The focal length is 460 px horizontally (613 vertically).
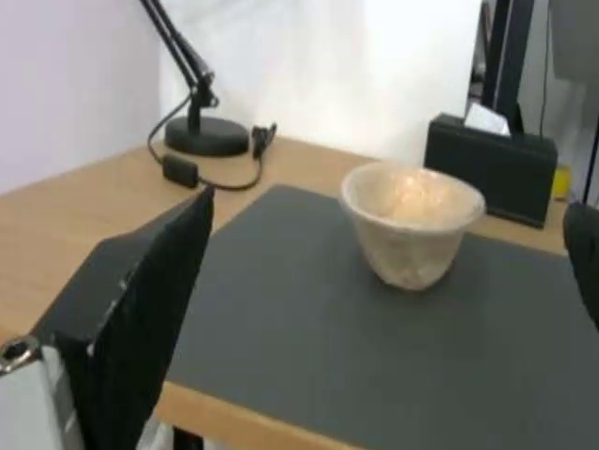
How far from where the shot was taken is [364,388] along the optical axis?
1.128 ft

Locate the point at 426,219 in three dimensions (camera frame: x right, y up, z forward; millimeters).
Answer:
(153, 5, 532)

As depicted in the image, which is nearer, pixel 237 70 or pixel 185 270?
pixel 185 270

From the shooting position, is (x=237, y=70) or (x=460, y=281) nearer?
(x=460, y=281)

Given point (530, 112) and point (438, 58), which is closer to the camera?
point (438, 58)

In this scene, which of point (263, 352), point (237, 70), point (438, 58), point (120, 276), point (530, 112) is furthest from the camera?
point (530, 112)

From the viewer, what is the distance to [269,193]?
2.181ft

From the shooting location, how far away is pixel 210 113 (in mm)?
1028

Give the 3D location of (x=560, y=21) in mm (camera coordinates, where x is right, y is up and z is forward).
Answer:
(1111, 652, 1809)

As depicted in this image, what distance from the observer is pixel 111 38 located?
0.980 meters

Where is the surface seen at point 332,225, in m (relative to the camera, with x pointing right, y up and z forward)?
(0.045, 0.000, 0.591)

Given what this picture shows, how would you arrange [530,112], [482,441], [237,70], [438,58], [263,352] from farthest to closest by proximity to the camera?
1. [530,112]
2. [237,70]
3. [438,58]
4. [263,352]
5. [482,441]

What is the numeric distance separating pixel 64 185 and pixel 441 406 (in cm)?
50.7

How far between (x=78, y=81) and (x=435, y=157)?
721mm

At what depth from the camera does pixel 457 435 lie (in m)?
0.310

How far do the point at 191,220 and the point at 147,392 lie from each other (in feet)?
0.110

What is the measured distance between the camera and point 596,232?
10.2 cm

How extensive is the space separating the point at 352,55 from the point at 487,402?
0.665 metres

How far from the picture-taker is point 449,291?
1.553ft

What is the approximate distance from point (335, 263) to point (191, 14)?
0.678 meters

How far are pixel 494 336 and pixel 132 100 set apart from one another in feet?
2.866

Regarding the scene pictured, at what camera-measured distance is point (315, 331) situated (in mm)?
397

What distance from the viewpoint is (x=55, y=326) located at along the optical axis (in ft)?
0.280
